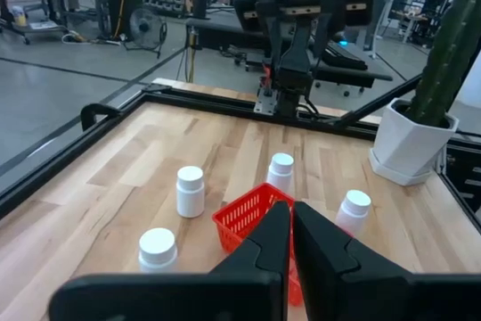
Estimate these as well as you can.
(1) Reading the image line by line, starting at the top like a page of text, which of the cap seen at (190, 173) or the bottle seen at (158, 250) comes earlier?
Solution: the cap
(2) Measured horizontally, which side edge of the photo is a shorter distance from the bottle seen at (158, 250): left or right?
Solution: left
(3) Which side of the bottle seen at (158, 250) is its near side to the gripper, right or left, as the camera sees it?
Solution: right
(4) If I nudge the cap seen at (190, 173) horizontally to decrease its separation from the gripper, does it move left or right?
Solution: right
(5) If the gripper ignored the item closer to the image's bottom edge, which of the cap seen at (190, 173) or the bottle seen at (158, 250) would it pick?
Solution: the cap
